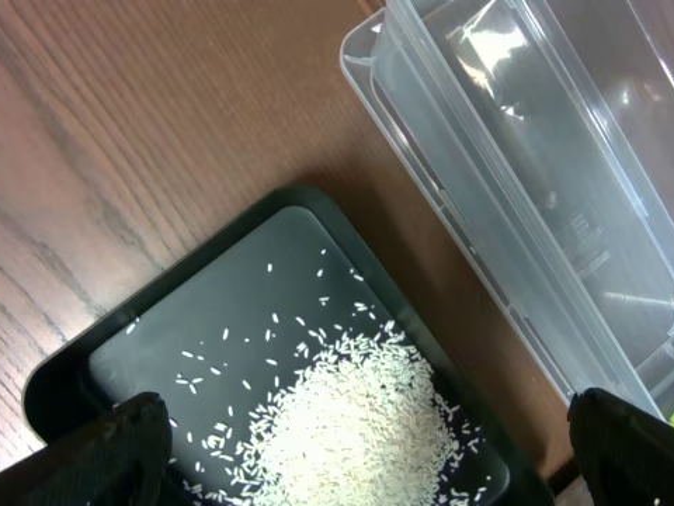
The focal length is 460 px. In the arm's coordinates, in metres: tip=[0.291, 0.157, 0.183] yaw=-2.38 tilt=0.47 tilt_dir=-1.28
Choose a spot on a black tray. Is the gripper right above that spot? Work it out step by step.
Black tray: pixel (294, 234)
Going straight down, the gripper lands at: (293, 296)
Offset right in the picture ≈ 0.001 m
Offset up in the picture ≈ 0.038 m
Picture right, in the arm's axes = (cos(yaw), sin(yaw)) = (cos(-2.38), sin(-2.38)) = (-0.724, -0.690)
Picture up, in the arm's axes = (-sin(yaw), cos(yaw)) = (0.690, -0.724)
Move = offset right × picture right + offset up × picture up = 0.001 × (-0.724, -0.690) + 0.038 × (0.690, -0.724) = (0.025, -0.028) m
Goal = tip + move = (0.291, 0.157) + (0.025, -0.028) = (0.316, 0.129) m
Distance to move = √(0.025² + (-0.028)²) = 0.038 m
Lined up (within 0.02 m)? 0.038 ≥ 0.02, so no
